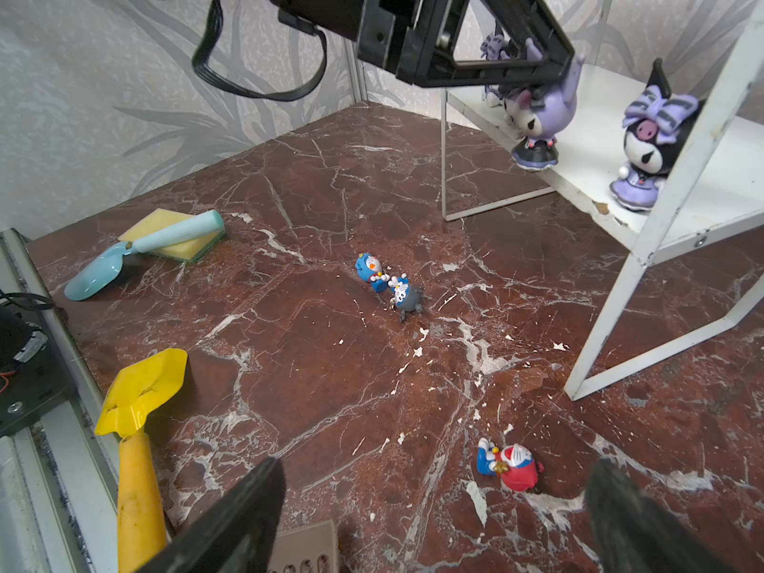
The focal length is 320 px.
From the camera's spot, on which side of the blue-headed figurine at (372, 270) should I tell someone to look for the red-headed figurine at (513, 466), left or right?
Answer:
right
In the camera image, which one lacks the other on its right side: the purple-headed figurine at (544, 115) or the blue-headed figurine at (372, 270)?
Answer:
the purple-headed figurine
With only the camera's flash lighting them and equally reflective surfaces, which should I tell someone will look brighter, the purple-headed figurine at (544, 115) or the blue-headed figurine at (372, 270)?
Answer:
the purple-headed figurine
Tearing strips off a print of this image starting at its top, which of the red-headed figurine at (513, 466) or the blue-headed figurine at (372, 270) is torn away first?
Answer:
the blue-headed figurine
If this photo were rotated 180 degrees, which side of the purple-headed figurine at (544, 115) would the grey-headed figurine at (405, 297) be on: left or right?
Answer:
right
